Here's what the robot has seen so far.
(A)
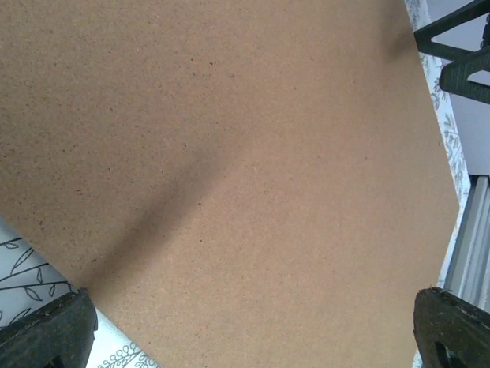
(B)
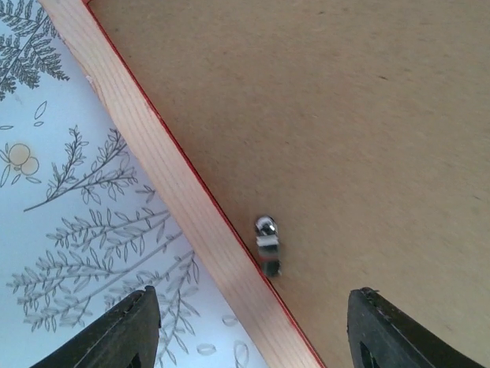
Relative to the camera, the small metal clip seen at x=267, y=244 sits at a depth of 128 mm.
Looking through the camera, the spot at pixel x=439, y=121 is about 129 mm away.
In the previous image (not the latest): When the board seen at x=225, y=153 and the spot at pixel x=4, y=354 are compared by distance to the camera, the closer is the spot at pixel x=4, y=354.
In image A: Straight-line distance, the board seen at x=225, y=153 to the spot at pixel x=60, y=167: 62 mm.
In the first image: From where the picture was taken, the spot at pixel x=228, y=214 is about 141 mm away.
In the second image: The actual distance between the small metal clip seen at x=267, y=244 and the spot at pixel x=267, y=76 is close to 66 mm.
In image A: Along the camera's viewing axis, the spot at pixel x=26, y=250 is 92 mm out.
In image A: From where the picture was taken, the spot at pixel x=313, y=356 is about 180 mm away.
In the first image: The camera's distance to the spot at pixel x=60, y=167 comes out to 98 mm.
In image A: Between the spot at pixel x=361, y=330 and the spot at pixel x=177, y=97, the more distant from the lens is the spot at pixel x=361, y=330.
